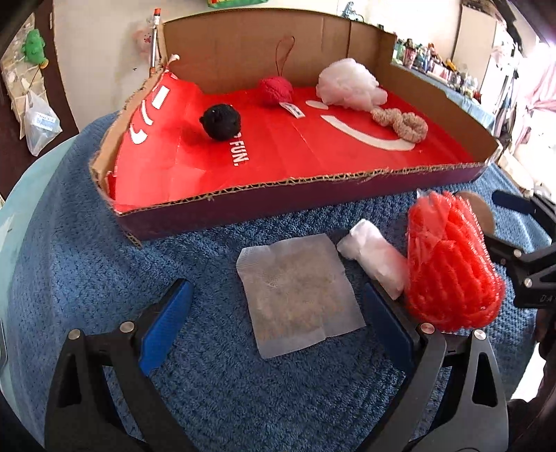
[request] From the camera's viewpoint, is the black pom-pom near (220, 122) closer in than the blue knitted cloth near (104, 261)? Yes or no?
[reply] No
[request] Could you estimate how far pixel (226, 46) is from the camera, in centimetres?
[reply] Around 21.6 cm
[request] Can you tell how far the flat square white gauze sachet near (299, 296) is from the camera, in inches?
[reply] Around 4.2 in
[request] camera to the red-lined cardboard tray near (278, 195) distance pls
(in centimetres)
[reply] Around 10.8 cm
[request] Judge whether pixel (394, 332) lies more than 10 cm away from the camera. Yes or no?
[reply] No
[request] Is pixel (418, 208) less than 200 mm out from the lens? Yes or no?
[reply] Yes
